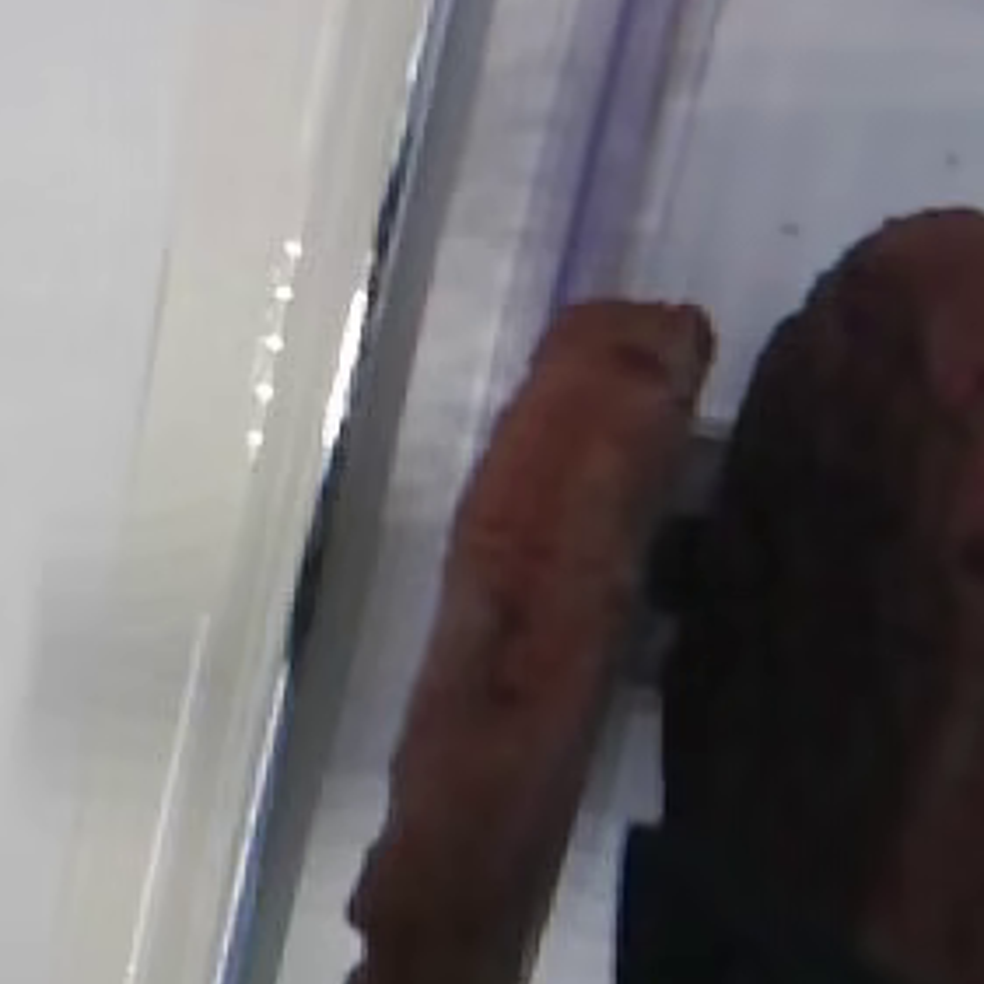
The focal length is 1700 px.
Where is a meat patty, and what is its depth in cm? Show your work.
Pixel: (583, 456)
Endpoints: (409, 713), (587, 765)
Apparent span = √((587 − 409)² + (765 − 713)²) = 185 px
Physical span ≈ 1.5 cm
Distance from the camera = focal length × physical span ÷ apparent span = 1700 × 1.5 ÷ 185 = 13.8 cm
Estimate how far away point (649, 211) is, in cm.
21.6
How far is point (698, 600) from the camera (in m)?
0.21
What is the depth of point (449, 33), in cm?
21.1
